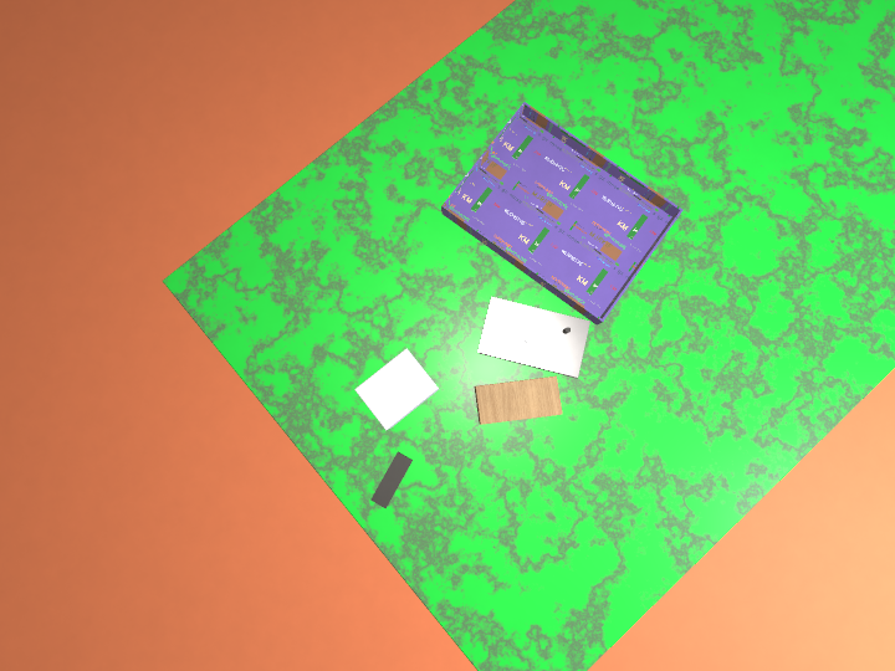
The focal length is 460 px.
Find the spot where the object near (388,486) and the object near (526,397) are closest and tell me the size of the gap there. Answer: ~13.2 cm
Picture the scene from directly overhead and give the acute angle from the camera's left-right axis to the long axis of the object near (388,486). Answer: ~61 deg
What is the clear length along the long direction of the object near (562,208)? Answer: ~34.6 cm
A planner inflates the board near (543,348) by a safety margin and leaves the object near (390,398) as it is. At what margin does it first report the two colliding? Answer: ~9.3 cm
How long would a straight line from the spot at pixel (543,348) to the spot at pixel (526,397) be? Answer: ~9.6 cm
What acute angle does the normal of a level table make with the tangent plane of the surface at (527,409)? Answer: ~90 deg
